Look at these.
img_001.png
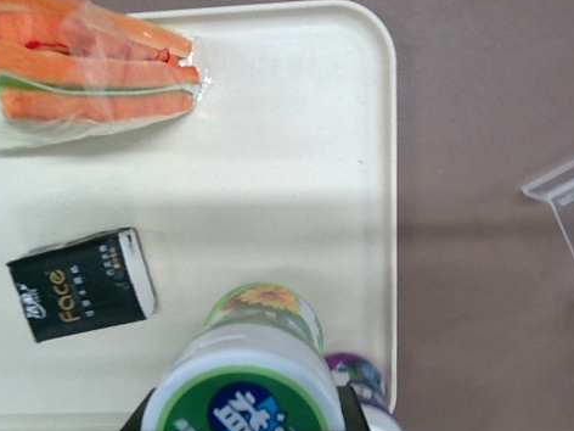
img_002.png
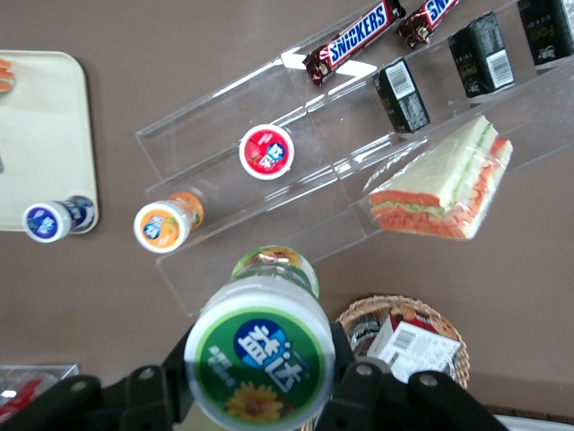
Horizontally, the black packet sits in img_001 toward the left.
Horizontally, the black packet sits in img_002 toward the right.
